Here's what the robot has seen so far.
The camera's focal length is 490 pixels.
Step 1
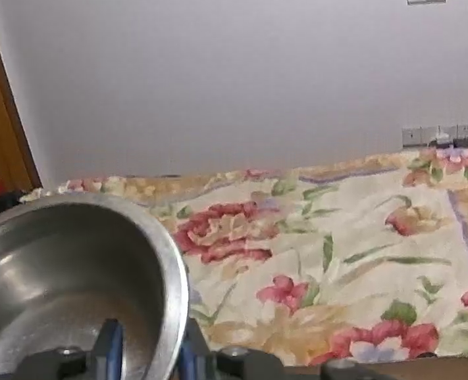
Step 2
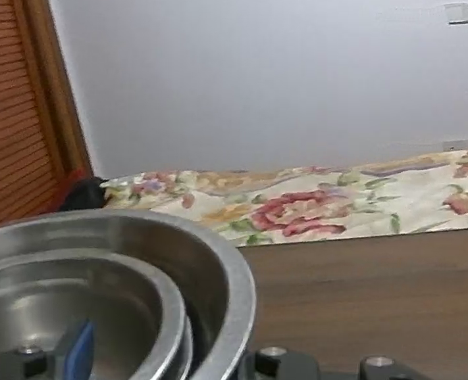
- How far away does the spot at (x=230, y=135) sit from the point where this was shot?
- Roughly 220.1 cm
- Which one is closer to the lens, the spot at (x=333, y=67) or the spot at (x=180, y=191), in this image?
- The spot at (x=180, y=191)
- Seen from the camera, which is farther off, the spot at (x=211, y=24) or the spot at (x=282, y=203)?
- The spot at (x=211, y=24)
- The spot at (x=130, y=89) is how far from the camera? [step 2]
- Roughly 224.7 cm
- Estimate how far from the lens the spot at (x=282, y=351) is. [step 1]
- Roughly 71.5 cm
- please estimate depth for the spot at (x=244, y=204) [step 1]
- Roughly 119.2 cm
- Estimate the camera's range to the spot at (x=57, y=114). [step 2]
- Roughly 136.7 cm
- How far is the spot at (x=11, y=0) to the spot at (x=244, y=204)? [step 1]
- Roughly 156.0 cm
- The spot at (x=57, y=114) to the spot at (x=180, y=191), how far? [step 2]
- Roughly 43.4 cm
